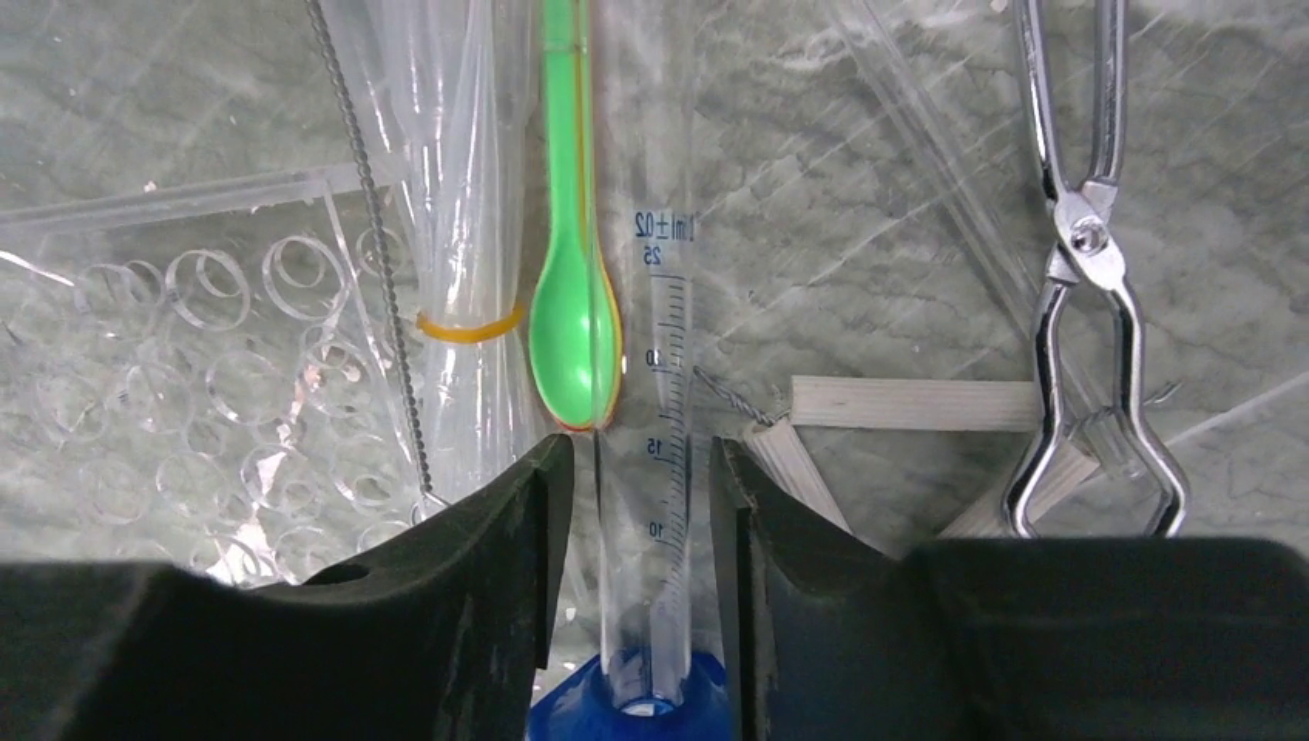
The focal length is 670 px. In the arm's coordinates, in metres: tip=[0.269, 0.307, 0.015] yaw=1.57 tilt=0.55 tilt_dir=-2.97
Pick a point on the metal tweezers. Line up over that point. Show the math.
Metal tweezers: at (1089, 261)
Where the gripper would land: (644, 439)
Error right in the picture ~ 0.089 m
Error up in the picture ~ 0.043 m
Picture right, in the arm's axes = (cos(yaw), sin(yaw)) = (cos(1.57), sin(1.57)) = (0.001, 1.000)
Picture up, in the arm's axes = (-sin(yaw), cos(yaw)) = (-1.000, 0.001)
Move = error right * picture right + error up * picture up = 0.089 * (0.001, 1.000) + 0.043 * (-1.000, 0.001) = (-0.043, 0.089) m
Target = tip + move = (0.269, 0.307) + (-0.043, 0.089) = (0.226, 0.396) m
Length of the move = sqrt((-0.043)**2 + 0.089**2) = 0.099 m
Lined up already (within 0.02 m)? 0.099 >= 0.02, so no
